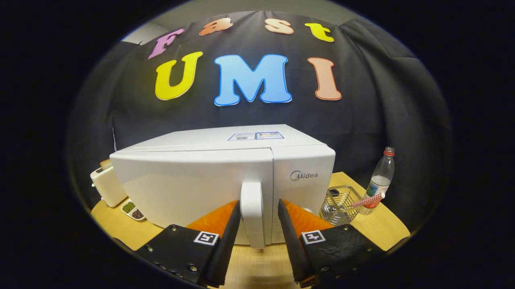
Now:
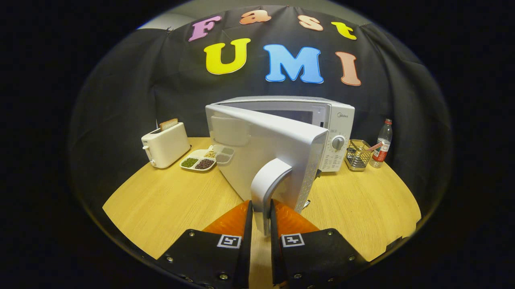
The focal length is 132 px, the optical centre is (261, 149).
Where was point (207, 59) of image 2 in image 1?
[156, 81]
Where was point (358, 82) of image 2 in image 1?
[337, 95]
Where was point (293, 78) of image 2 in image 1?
[250, 98]
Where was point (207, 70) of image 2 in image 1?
[155, 95]
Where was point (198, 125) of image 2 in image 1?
hidden
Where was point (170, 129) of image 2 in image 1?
[107, 170]
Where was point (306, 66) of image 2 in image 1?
[268, 80]
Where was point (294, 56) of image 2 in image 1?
[253, 68]
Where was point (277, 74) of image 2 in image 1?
[229, 95]
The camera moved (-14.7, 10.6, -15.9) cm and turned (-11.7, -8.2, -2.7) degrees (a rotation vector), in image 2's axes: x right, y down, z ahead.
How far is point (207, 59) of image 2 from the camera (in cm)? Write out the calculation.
Match in image 1: (156, 81)
Lens distortion: too large to triangulate
Depth by eye: about 59.6 cm
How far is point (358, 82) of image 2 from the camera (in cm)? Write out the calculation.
Match in image 1: (337, 95)
Lens distortion: too large to triangulate
Depth by eye: about 56.4 cm
